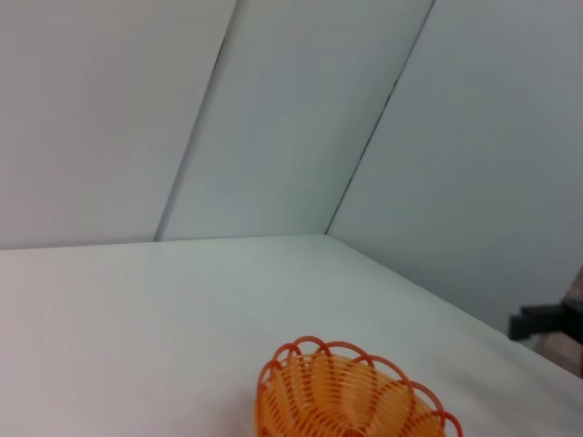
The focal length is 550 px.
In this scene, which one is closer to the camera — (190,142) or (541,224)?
(190,142)

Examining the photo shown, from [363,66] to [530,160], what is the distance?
0.28 m

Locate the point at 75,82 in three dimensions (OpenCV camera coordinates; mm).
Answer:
(-159, -105, 424)

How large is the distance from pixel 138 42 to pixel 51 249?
0.19 metres

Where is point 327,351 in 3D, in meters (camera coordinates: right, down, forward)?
(0.030, 0.093, 0.395)

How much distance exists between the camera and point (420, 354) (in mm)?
599

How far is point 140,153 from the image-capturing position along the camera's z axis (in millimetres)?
511

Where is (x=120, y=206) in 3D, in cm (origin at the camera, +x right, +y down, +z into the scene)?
(-15.5, -1.4, 52.4)

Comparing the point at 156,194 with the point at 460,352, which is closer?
the point at 156,194

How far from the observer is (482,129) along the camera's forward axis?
2.712 ft

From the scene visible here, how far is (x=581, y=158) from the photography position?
783 mm

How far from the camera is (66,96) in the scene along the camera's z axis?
0.42 m

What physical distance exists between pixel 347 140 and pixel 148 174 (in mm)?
383

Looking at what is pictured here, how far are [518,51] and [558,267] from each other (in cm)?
31.6

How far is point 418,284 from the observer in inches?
35.10

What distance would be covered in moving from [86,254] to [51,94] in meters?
0.15

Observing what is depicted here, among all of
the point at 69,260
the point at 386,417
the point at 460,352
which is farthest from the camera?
the point at 460,352

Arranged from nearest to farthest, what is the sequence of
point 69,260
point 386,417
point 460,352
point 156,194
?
1. point 386,417
2. point 69,260
3. point 156,194
4. point 460,352

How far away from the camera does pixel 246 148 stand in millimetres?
639

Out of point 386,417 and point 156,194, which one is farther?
point 156,194

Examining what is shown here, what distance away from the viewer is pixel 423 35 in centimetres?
84.6

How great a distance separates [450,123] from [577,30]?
8.03 inches

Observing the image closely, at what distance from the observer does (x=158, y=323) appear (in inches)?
16.98
